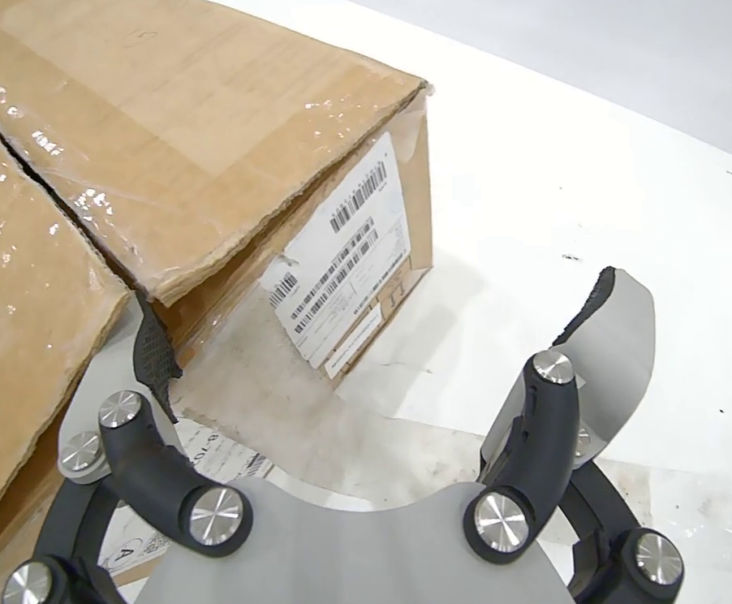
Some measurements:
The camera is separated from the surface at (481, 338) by 26.1 cm.
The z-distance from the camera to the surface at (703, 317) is 23.6 cm.
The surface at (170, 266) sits 11.8 cm from the camera.
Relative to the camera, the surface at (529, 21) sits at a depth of 129.5 cm.
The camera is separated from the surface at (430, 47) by 36.4 cm.
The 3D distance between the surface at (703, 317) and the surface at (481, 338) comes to 14.4 cm.
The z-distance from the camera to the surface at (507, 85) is 32.8 cm.
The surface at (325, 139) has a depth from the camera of 13.3 cm.
